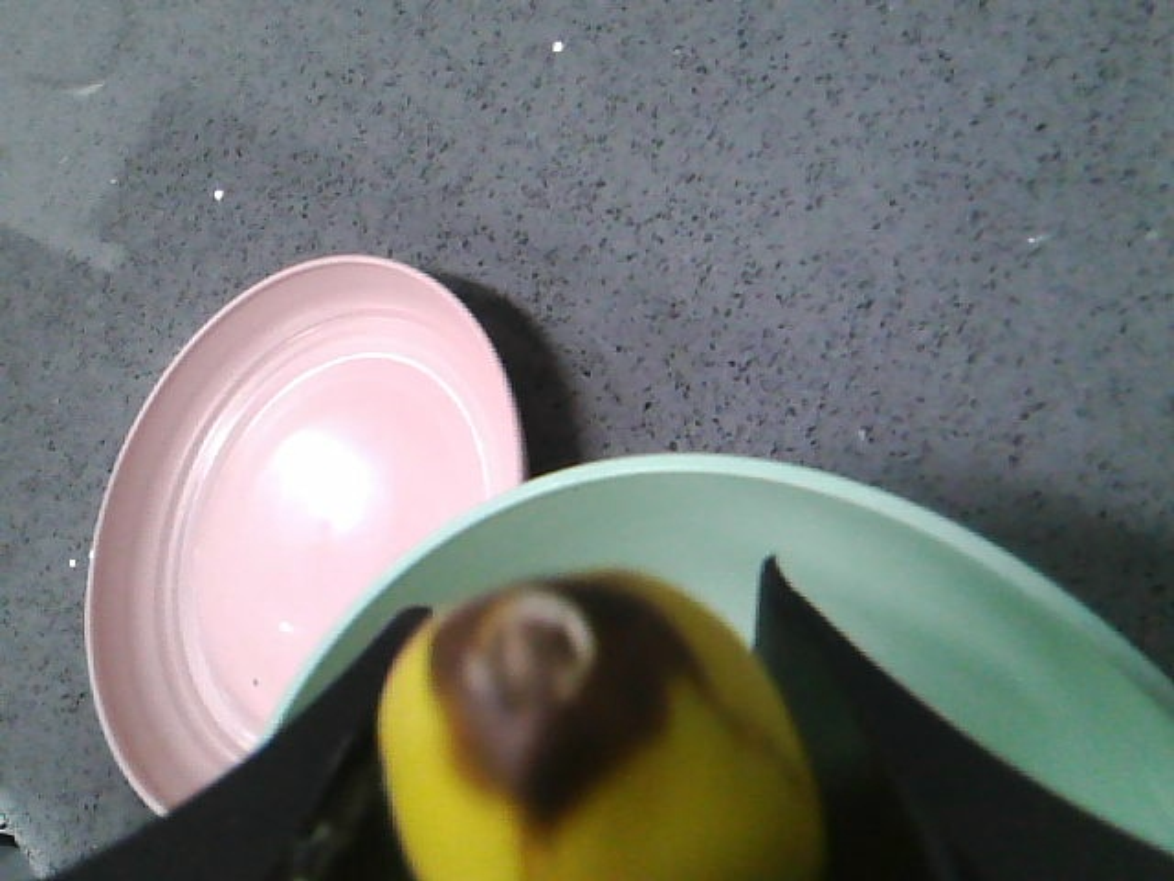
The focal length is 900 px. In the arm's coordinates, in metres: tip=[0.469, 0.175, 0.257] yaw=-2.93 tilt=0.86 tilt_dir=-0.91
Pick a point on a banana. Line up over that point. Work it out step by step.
Banana: at (580, 729)
Going straight down, the gripper lands at: (604, 667)
Error right in the image ≈ 0.015 m, ignoring height (the point only appears left of the landing spot because of the viewpoint)
Error up in the image ≈ -0.010 m
Image right, in the arm's axes = (cos(yaw), sin(yaw)) = (cos(-2.93), sin(-2.93)) = (-0.978, -0.210)
Image up, in the arm's axes = (-sin(yaw), cos(yaw)) = (0.210, -0.978)
Move = error right × image right + error up × image up = 0.015 × (-0.978, -0.210) + (-0.010) × (0.210, -0.978) = (-0.017, 0.007) m
New position = tip + move = (0.469, 0.175) + (-0.017, 0.007) = (0.452, 0.182) m
Distance to move = √((-0.017)² + 0.007²) = 0.018 m
Lined up to begin with (within 0.02 m)? 0.018 < 0.02, so yes
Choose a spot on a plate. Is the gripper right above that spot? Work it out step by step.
Plate: at (336, 413)
Going straight down, the gripper lands at: (604, 667)
Error right in the image ≈ -0.175 m
Error up in the image ≈ 0.118 m
Image right, in the arm's axes = (cos(yaw), sin(yaw)) = (cos(-2.93), sin(-2.93)) = (-0.978, -0.210)
Image up, in the arm's axes = (-sin(yaw), cos(yaw)) = (0.210, -0.978)
Move = error right × image right + error up × image up = -0.175 × (-0.978, -0.210) + 0.118 × (0.210, -0.978) = (0.196, -0.079) m
New position = tip + move = (0.469, 0.175) + (0.196, -0.079) = (0.665, 0.096) m
Distance to move = √(0.196² + (-0.079)²) = 0.211 m
Lined up (within 0.02 m)? 0.211 ≥ 0.02, so no
